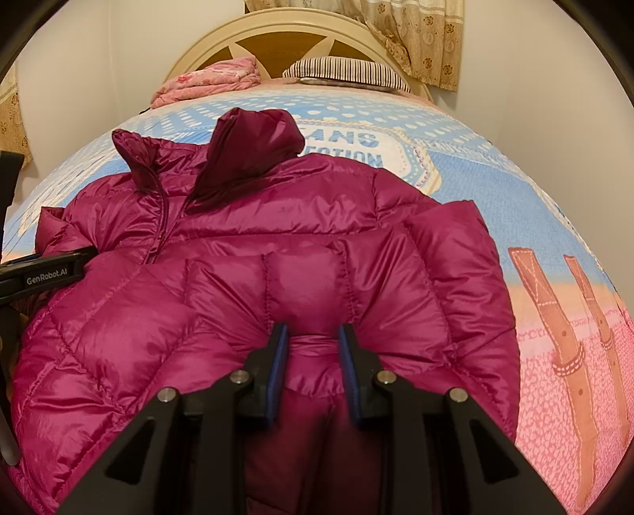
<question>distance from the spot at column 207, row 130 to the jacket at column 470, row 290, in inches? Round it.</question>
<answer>18</answer>
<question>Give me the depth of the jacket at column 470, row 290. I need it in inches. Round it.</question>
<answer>4</answer>
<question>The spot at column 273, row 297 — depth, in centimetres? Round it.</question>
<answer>12</answer>
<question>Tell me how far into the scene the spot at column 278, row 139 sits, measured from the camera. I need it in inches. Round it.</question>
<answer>7</answer>
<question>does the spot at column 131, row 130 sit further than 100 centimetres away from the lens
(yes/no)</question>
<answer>no</answer>
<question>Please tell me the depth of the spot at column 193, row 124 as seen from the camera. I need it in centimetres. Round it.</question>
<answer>42</answer>
